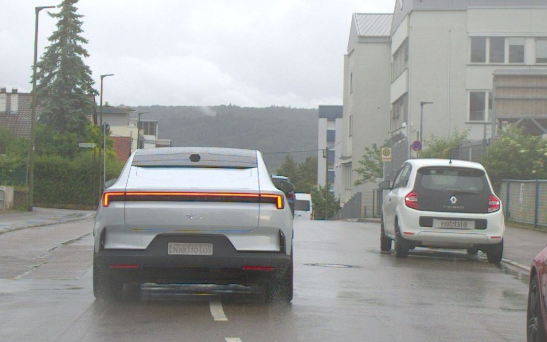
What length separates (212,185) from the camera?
16.5 metres

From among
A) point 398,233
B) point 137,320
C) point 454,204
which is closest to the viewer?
point 137,320

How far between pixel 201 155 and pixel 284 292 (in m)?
1.55

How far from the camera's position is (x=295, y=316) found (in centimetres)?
1615

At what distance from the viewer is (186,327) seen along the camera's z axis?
53.3 feet

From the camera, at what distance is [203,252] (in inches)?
645

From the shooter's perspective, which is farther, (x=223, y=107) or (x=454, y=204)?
(x=454, y=204)

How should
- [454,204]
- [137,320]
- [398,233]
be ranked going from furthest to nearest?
[398,233] > [454,204] > [137,320]

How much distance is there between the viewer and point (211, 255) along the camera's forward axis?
16329 millimetres

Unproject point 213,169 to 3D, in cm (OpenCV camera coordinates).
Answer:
(-57, -1, 1697)

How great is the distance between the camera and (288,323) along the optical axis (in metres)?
15.5

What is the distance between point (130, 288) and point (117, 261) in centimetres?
57

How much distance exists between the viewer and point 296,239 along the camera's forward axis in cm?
1664

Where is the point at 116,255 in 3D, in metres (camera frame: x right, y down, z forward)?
(-1.45, 0.77, 16.38)

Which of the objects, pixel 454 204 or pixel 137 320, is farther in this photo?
pixel 454 204

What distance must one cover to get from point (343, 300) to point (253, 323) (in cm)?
269

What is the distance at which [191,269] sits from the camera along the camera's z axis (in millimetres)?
16362

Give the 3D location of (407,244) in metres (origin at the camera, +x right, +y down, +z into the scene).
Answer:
(2.03, 1.11, 27.20)

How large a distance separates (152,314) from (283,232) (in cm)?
143

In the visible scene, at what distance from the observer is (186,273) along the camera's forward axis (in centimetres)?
1636

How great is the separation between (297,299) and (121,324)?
87.3 inches

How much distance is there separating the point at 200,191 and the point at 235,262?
2.39 ft
